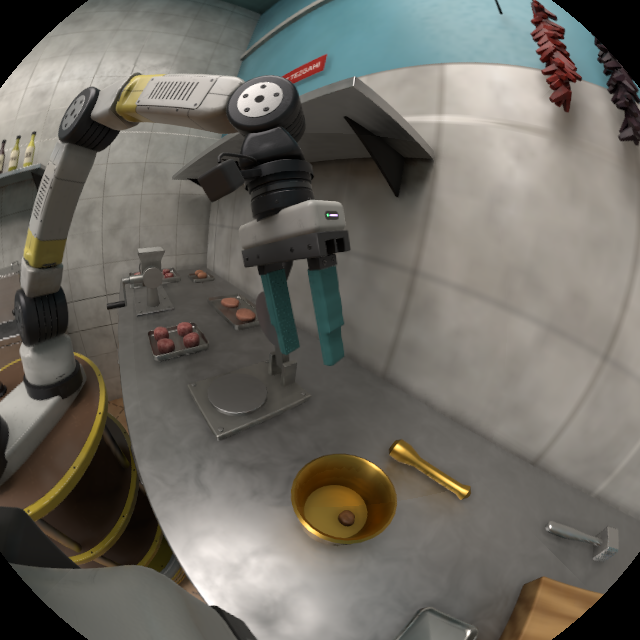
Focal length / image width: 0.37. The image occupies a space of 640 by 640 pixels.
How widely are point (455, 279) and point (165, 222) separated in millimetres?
1535

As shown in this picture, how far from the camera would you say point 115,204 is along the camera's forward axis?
0.90m

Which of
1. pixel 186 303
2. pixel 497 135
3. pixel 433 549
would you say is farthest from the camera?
pixel 186 303

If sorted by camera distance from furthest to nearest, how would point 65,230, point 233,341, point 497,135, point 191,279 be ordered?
point 191,279 > point 233,341 > point 497,135 > point 65,230

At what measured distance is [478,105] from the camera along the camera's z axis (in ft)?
0.95

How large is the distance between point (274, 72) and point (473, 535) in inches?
68.47

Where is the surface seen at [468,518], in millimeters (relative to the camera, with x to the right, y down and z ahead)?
(254, 340, 248)

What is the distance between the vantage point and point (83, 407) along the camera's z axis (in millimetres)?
308

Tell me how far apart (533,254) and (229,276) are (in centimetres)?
130.5

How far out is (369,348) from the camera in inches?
25.79

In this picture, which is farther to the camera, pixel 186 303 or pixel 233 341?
pixel 186 303

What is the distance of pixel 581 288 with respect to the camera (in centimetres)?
25.0

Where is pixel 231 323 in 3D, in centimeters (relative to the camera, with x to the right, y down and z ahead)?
(-29.8, 1.2, 76.4)

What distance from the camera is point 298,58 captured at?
0.59m

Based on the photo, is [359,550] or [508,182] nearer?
[359,550]

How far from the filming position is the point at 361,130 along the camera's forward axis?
1.120 feet

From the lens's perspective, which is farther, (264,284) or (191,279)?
(191,279)

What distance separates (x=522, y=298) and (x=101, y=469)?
108.9cm

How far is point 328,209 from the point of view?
184 millimetres

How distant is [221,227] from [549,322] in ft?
4.89

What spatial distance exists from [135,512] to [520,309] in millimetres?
1195

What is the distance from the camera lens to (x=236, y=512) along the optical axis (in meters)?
0.25

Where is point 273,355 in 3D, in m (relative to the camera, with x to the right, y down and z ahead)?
(-0.105, 0.080, 0.529)
